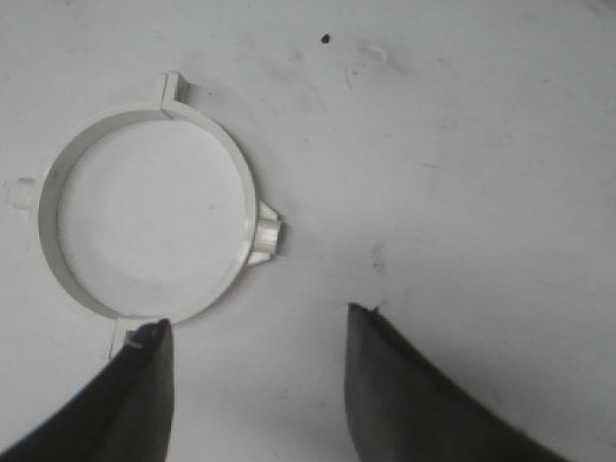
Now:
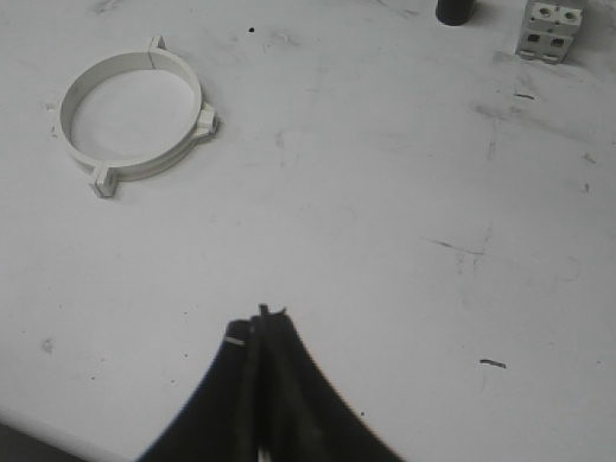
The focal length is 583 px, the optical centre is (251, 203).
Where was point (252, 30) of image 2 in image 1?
[326, 39]
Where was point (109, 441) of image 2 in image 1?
out of view
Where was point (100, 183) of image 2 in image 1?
[115, 355]
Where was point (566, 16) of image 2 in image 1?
out of view
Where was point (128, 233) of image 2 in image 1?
hidden
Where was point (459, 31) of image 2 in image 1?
out of view
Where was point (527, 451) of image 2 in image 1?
out of view
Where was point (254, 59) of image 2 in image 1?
[332, 100]
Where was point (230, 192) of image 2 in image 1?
[310, 352]
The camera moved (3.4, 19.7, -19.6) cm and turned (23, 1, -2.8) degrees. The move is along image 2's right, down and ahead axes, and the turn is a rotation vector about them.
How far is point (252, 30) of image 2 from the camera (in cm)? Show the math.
In image 1: (326, 39)
Lens distortion: small
With the camera's turn undone = (326, 39) rotated by (-23, -1, 2.8) degrees = (316, 281)
Parallax in y = 281 - 30 = 251 px
Pixels from centre = 281 - 203 = 78 px
Depth = (focal length * move down - pixels from centre * move ahead) / parallax = (583 * 19.7 - 78 * (-19.6)) / 251 = (11485.1 - (-1528.8)) / 251 = 13013.9 / 251 = 51.8 cm
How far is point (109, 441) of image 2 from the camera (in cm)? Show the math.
In image 1: out of view, so can't triangulate
Depth by eye ~ 36.3 cm
